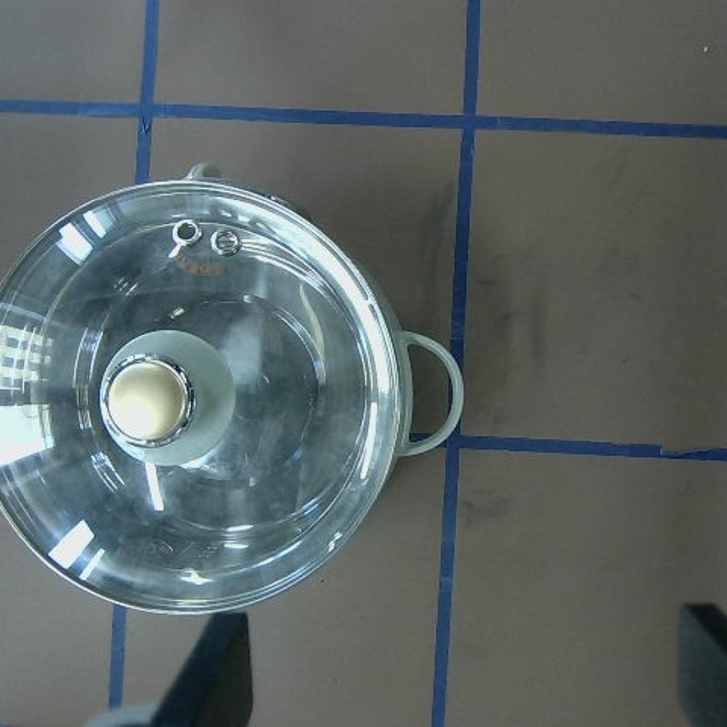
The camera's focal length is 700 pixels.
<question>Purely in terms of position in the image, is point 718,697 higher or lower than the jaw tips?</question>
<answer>In the image, point 718,697 appears lower than the jaw tips.</answer>
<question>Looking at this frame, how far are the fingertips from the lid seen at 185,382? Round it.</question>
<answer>Around 22 centimeters, I'd say.</answer>
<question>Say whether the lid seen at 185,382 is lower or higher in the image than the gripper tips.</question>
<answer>In the image, the lid seen at 185,382 appears higher than the gripper tips.</answer>
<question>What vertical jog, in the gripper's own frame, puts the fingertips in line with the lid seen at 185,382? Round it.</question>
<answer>The gripper should go 3 centimeters up.</answer>
